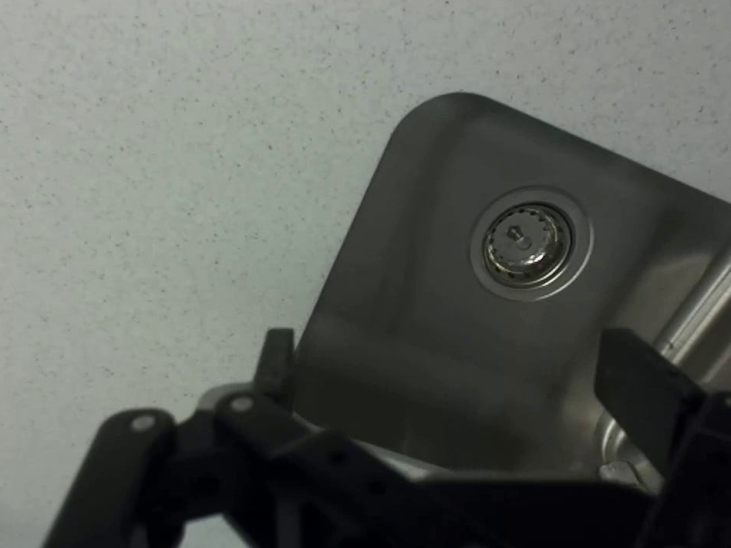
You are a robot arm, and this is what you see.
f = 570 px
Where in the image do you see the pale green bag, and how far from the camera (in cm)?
Not in frame.
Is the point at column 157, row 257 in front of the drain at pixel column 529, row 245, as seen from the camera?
Yes.
